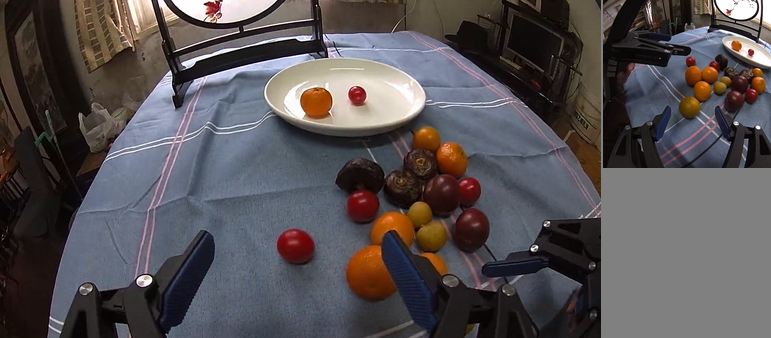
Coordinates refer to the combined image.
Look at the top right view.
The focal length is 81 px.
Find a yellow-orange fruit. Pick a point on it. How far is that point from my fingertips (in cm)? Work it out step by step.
Where the fingertips would meet: pixel (693, 108), depth ≈ 12.9 cm
Yellow-orange fruit: pixel (689, 107), depth ≈ 12.7 cm
Ahead = object depth - fingertip depth = 12.7 - 12.9 = -0.2 cm
Right of the fingertips ≈ -0.7 cm
Down from the fingertips ≈ -0.3 cm
Distance = √(ahead² + right² + down²) = √((-0.2)² + (-0.7)² + (-0.3)²) = 0.8 cm
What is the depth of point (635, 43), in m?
0.070
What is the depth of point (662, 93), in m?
0.180
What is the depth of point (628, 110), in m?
0.148
